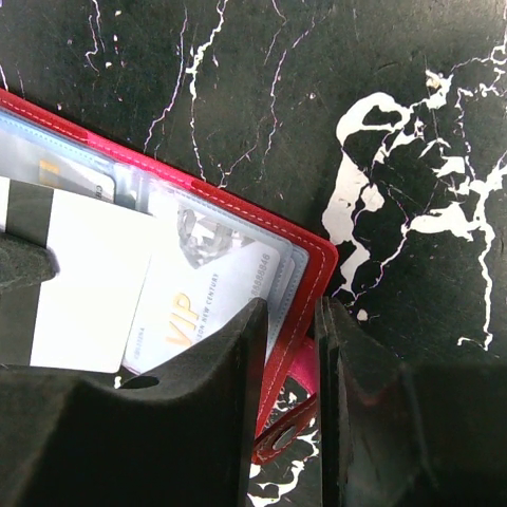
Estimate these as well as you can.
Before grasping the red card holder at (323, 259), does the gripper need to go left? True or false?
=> false
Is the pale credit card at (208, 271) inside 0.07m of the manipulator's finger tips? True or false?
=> true
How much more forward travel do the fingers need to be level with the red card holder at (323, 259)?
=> 0.7cm
